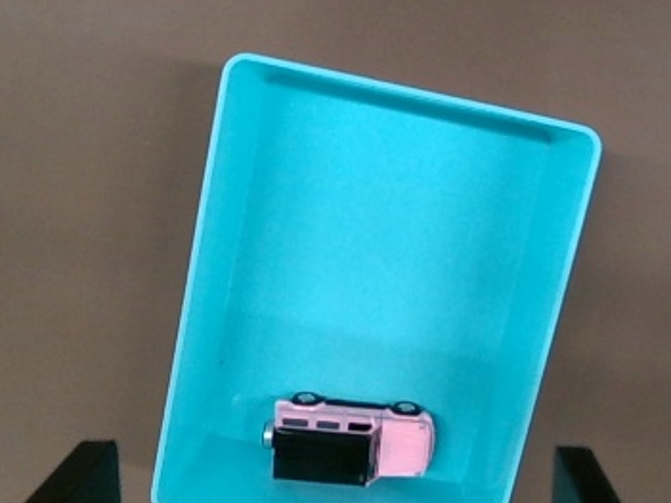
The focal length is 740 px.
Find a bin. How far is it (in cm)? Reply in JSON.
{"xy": [205, 306], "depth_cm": 52.9}
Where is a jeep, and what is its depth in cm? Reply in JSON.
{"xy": [352, 440], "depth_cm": 55.1}
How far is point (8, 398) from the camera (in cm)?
59.9
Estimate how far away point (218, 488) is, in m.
0.535
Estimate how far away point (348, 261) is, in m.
0.577
